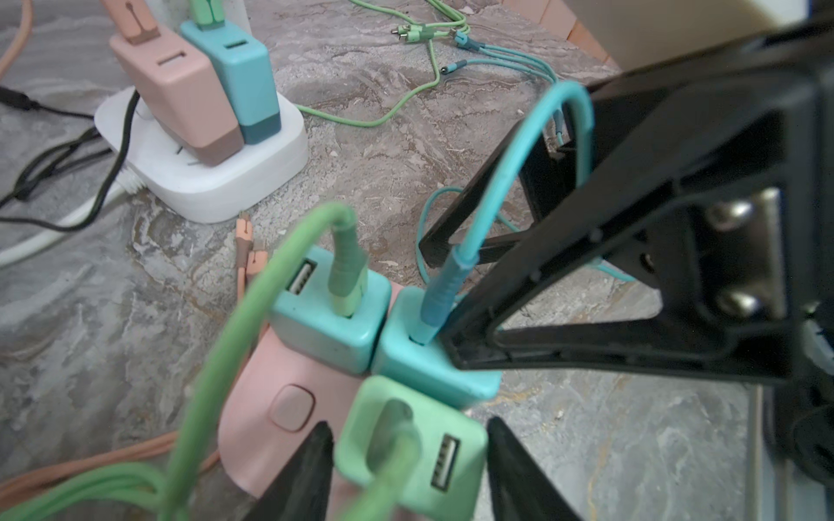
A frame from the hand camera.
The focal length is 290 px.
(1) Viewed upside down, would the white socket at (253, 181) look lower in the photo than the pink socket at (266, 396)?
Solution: Yes.
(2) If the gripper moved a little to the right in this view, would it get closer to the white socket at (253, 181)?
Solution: No.
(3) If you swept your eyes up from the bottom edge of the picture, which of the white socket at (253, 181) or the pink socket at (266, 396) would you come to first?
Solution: The pink socket.
